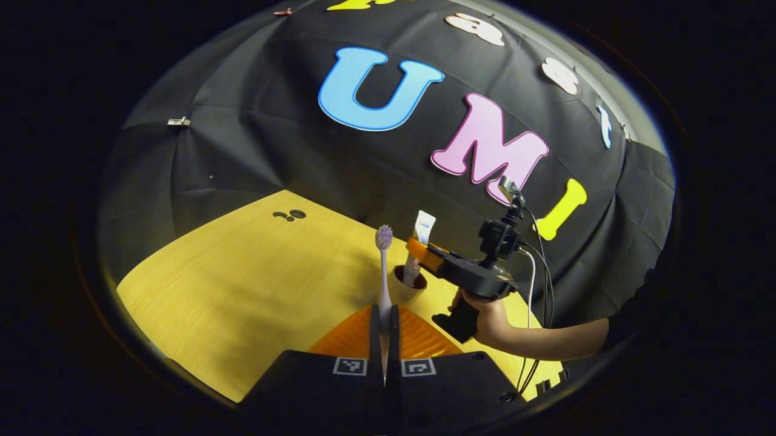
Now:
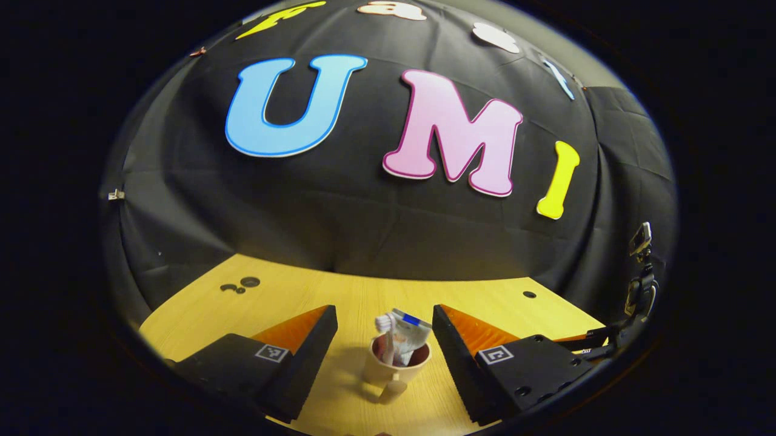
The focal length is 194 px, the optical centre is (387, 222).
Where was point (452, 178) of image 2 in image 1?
[475, 181]
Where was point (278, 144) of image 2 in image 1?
[361, 120]
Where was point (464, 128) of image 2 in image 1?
[496, 148]
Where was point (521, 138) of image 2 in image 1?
[540, 167]
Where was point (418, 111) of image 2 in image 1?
[467, 127]
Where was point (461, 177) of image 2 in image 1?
[481, 182]
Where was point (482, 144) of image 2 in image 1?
[506, 163]
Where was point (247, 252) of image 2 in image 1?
[295, 190]
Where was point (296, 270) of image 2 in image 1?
[334, 214]
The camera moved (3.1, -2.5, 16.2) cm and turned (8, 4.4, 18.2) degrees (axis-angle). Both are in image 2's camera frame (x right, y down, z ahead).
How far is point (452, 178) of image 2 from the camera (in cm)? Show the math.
In image 1: (475, 181)
Lens distortion: too large to triangulate
Depth by eye ≈ 41.7 cm
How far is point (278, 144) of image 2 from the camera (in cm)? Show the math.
In image 1: (361, 120)
Lens distortion: too large to triangulate
Depth by eye ≈ 32.6 cm
